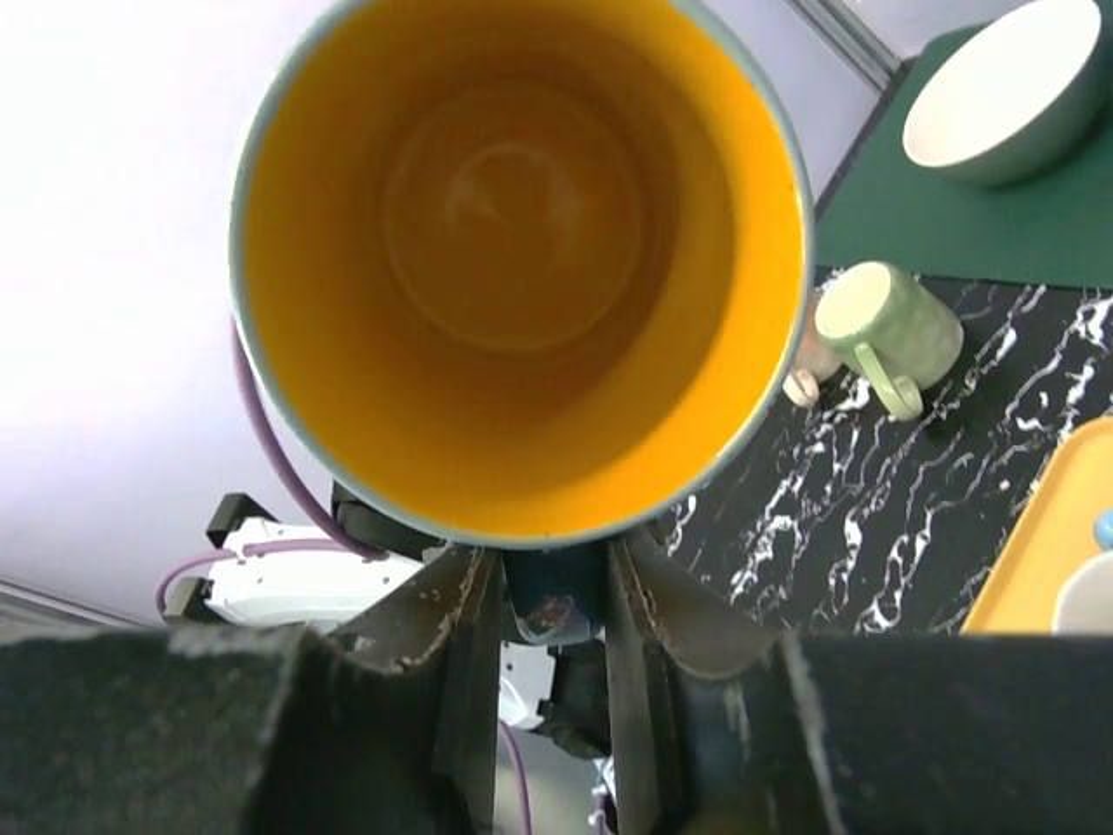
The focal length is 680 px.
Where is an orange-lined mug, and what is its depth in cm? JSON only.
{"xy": [524, 218], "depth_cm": 14.1}
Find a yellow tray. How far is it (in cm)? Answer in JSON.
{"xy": [1049, 547], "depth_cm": 42.4}
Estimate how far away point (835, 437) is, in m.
0.623
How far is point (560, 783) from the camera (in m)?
0.713
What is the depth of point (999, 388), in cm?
50.9
